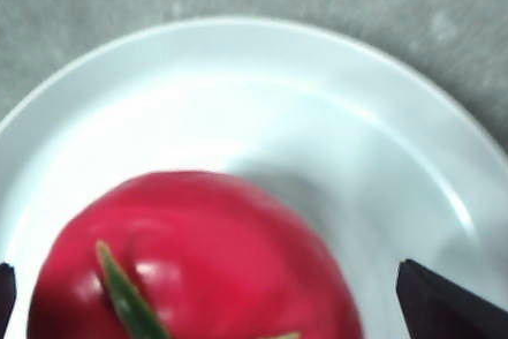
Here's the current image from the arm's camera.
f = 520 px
In the wrist camera view, aligning the jaws with the white plate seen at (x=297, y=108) takes a move of 1.1 inches to the right and 1.0 inches up.
In camera coordinates, the white plate has a depth of 6.5 inches.
